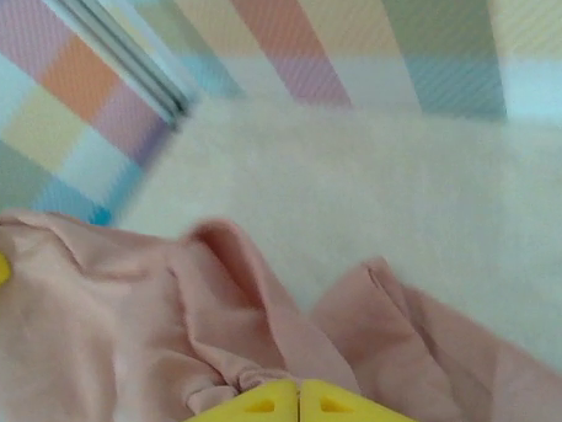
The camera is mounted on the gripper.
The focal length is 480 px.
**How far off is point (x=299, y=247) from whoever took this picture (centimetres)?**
50cm

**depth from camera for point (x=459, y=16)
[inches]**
15in

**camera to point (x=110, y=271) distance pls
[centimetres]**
25cm

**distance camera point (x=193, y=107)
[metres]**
0.74m

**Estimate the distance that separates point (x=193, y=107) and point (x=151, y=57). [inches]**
4in

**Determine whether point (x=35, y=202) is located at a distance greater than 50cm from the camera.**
yep

